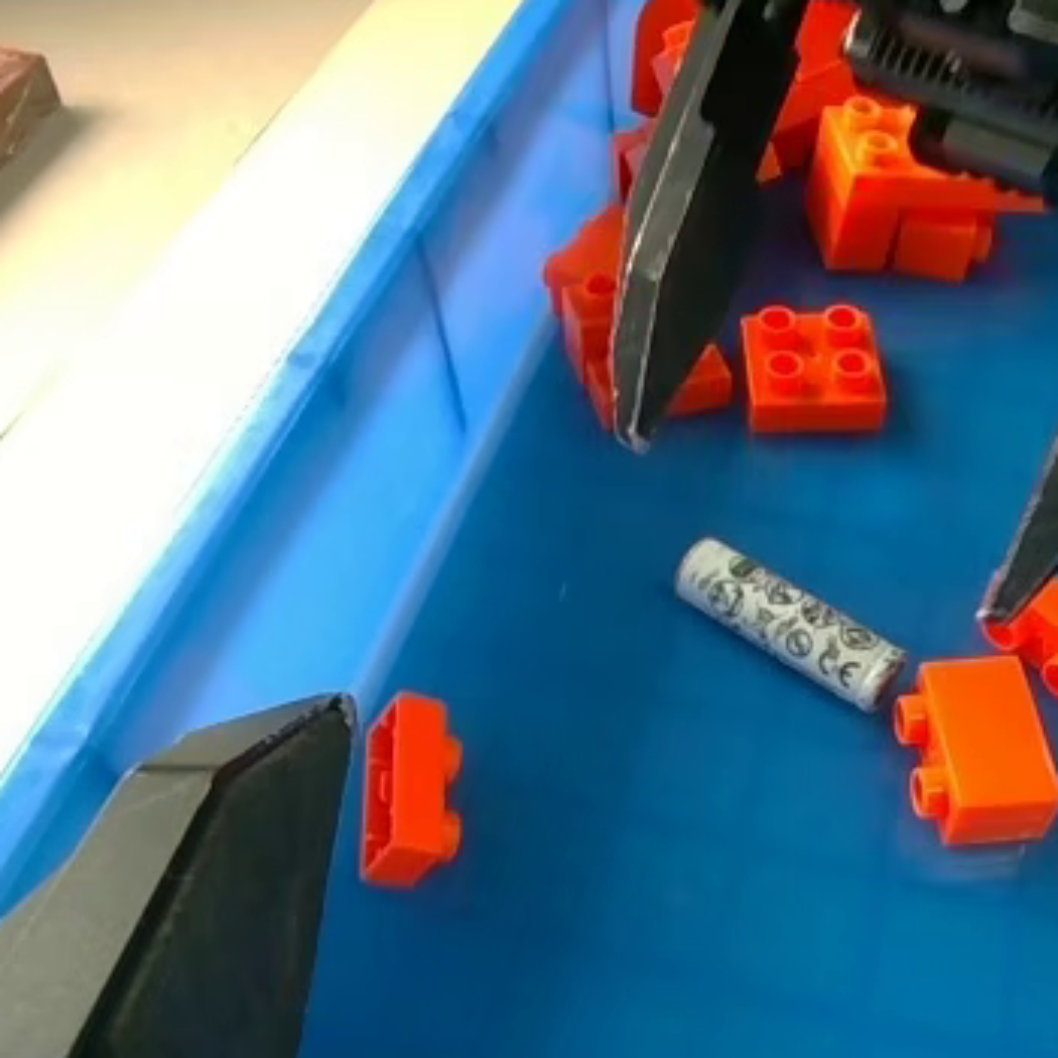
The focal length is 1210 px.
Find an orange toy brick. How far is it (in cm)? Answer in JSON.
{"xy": [989, 787], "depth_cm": 19.6}
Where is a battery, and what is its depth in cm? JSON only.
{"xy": [754, 600], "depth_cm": 22.4}
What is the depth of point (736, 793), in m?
0.212
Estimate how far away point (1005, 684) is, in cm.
20.8
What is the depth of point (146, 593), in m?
0.161
